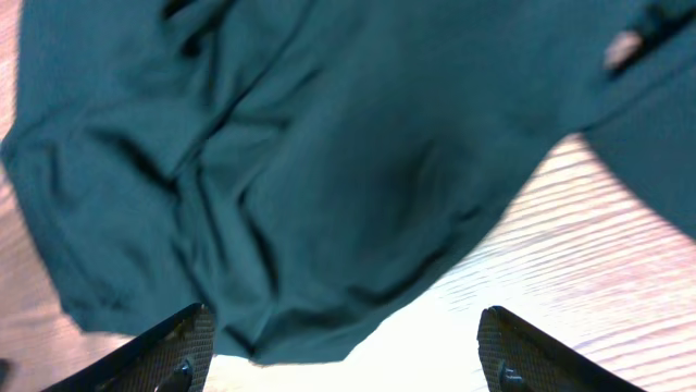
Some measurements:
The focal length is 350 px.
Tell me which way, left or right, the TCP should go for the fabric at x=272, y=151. left
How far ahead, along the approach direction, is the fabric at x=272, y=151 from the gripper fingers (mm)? 163 millimetres
